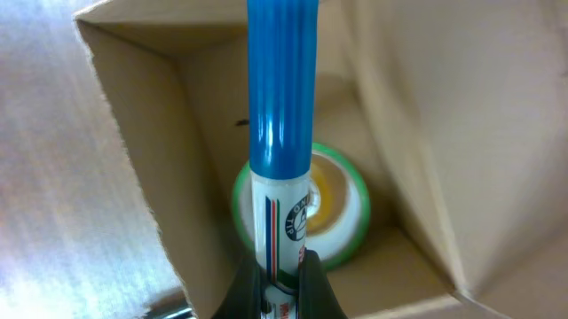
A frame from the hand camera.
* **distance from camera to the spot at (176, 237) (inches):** 6
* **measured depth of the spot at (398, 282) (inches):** 6
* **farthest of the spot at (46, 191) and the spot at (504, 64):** spot at (46, 191)
